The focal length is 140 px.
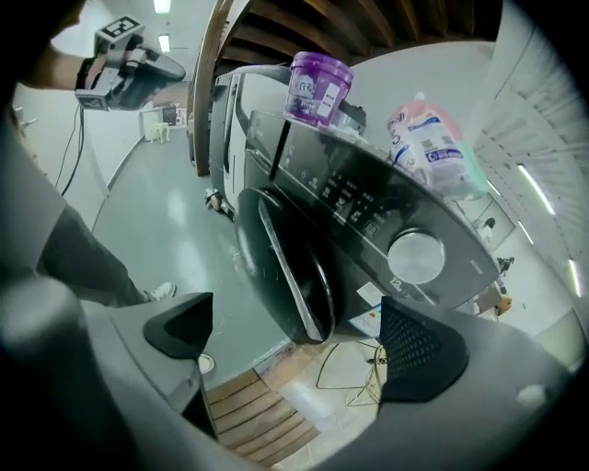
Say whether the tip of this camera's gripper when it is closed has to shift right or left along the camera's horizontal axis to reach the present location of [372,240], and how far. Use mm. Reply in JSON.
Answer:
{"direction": "right", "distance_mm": 108}

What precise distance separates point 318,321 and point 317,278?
10.9 cm

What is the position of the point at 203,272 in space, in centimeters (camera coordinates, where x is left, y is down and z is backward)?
(57.2, 27.1, -75.3)

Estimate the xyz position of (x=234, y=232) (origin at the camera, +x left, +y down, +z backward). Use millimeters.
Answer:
(484, 23, -1040)

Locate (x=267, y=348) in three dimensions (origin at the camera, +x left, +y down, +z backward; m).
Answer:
(0.144, 0.608, -0.574)

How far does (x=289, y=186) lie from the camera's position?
0.256 metres

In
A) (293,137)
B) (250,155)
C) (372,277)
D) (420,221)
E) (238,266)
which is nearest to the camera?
(420,221)

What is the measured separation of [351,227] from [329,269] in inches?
3.55

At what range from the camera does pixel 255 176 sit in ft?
1.196

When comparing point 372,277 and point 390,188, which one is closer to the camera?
point 390,188

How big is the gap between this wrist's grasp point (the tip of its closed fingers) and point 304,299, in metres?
0.170

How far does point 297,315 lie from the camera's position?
30.5 cm

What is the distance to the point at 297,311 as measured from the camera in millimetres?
297

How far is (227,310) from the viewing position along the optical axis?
2.134 ft

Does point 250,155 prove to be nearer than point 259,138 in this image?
No

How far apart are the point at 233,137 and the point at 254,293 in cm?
87.9

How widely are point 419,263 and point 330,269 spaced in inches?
5.57

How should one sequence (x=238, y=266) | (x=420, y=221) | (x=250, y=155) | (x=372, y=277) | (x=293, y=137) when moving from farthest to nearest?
(x=238, y=266)
(x=250, y=155)
(x=293, y=137)
(x=372, y=277)
(x=420, y=221)

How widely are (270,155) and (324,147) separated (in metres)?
0.141

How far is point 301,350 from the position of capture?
605mm

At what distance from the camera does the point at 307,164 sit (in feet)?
0.694

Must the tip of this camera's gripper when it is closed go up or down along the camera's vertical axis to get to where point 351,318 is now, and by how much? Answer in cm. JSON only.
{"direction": "down", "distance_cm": 12.1}

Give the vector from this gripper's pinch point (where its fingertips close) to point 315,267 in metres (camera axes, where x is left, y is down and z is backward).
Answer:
(-0.039, 0.010, -0.117)

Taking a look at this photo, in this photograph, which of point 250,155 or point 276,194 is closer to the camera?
point 276,194

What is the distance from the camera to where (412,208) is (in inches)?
4.94

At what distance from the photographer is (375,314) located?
18.9 cm

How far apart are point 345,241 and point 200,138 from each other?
5.727 feet
